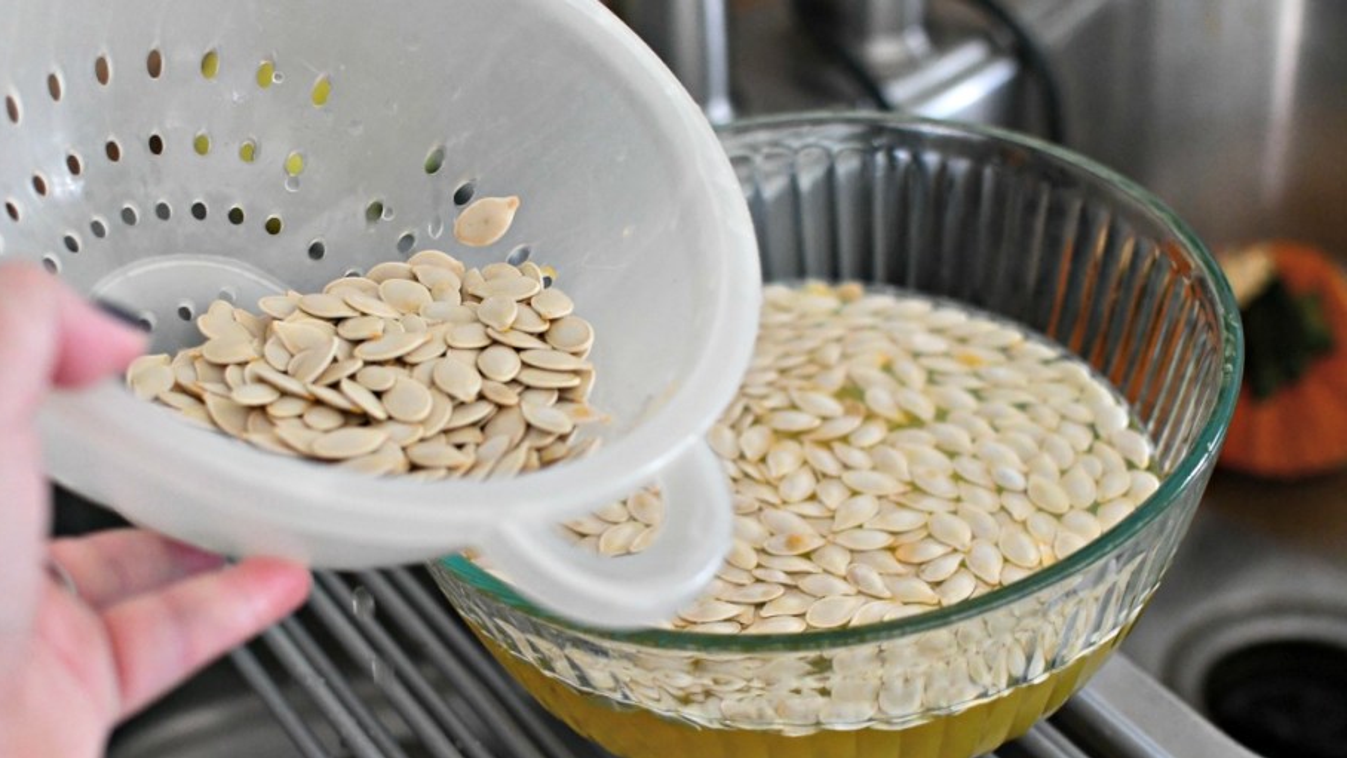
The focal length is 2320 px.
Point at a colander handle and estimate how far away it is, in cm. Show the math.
Position in the image: (638, 571)
Opposite edges: (525, 594), (732, 513)
Span in the image = √((732 - 525)² + (594 - 513)²) = 222 px
Actual span ≈ 4.9 cm
Depth = focal length × actual span / span in the image = 2320 × 4.9 / 222 = 51.2 cm
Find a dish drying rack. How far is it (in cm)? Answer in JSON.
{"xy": [496, 742], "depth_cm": 66.7}
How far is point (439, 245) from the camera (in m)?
0.619
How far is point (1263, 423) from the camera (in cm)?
97.4
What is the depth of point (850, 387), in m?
0.685
